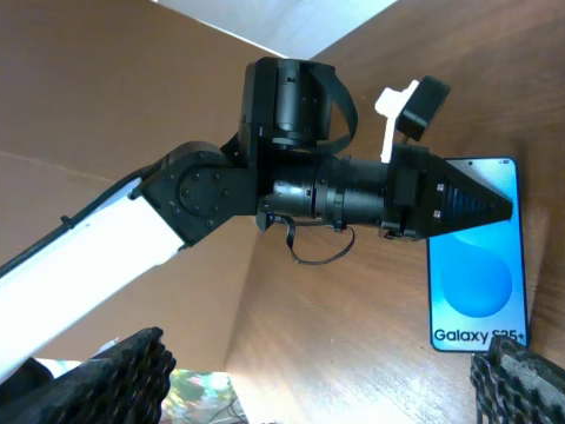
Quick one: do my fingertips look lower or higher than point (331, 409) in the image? Higher.
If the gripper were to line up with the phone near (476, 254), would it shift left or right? Right!
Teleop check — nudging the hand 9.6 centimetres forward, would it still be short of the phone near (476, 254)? Yes.
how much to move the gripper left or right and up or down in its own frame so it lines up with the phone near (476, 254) 11.8 centimetres to the right; 8.8 centimetres down.
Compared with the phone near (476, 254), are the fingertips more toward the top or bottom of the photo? Bottom.
